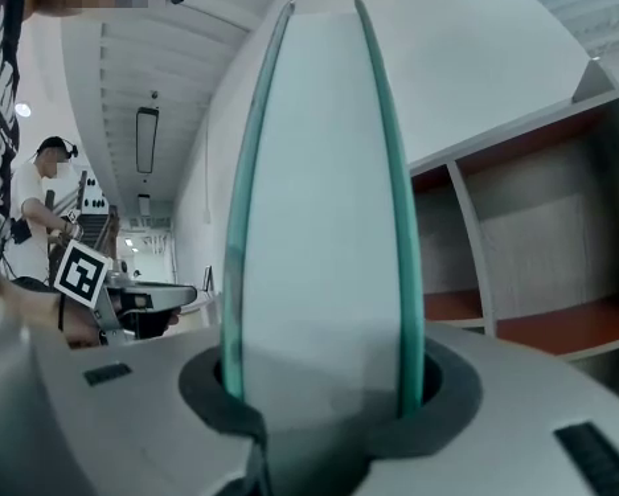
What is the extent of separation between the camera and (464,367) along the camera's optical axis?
54 millimetres

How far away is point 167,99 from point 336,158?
2.41 m

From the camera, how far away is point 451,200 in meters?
0.31

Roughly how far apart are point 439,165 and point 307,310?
257mm

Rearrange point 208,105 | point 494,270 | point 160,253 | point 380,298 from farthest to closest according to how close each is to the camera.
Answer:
point 160,253, point 208,105, point 494,270, point 380,298

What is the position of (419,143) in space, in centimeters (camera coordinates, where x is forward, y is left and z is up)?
(32.6, -22.0, 20.5)

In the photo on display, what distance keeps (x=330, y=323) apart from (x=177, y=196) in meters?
3.90

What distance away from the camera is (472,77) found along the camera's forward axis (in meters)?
0.21

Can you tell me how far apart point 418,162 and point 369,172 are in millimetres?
356

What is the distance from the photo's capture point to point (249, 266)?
0.07 meters

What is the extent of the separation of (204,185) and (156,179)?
6.757 feet

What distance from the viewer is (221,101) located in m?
1.29

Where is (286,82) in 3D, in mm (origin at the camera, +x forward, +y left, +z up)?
(72, 12, 74)

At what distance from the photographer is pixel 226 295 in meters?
0.07

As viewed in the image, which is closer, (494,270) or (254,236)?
(254,236)

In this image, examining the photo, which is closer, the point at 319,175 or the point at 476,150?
the point at 319,175

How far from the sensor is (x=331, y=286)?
0.07 meters

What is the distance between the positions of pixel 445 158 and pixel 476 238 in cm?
11.0

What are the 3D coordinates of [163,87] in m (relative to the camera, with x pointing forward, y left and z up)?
(1.289, 1.412, 1.398)

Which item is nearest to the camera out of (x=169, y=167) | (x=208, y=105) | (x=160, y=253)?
(x=208, y=105)

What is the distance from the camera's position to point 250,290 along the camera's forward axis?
0.07 m

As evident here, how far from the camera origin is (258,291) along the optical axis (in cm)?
6.9

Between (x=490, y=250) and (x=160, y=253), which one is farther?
(x=160, y=253)
